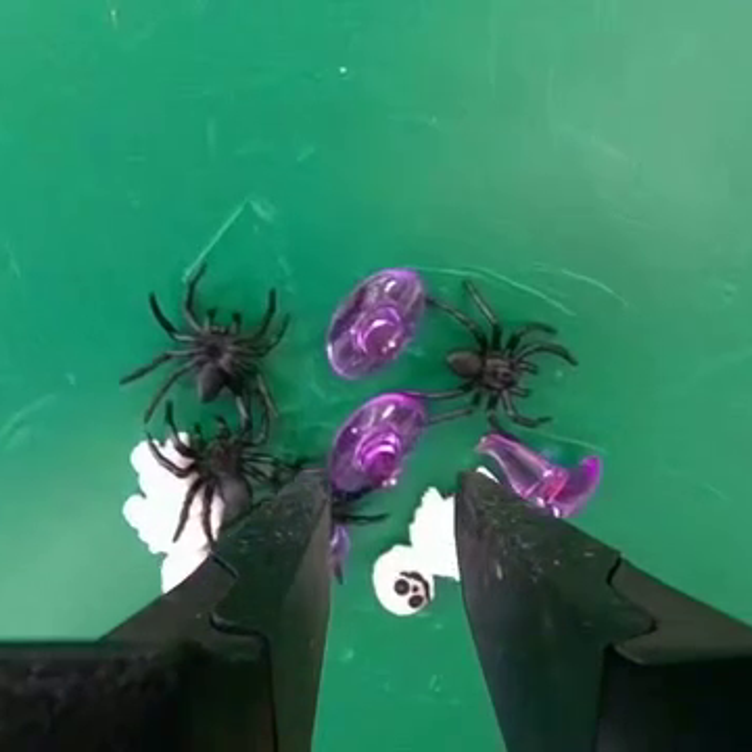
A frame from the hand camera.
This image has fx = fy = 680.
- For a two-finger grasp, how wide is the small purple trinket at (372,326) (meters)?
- 0.015 m.
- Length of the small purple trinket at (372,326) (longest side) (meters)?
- 0.025 m.
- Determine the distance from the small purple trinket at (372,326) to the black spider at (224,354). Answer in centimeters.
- 3.0 cm.
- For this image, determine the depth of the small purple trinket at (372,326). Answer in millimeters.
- 134 mm.
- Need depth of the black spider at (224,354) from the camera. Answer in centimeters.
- 13.3 cm.
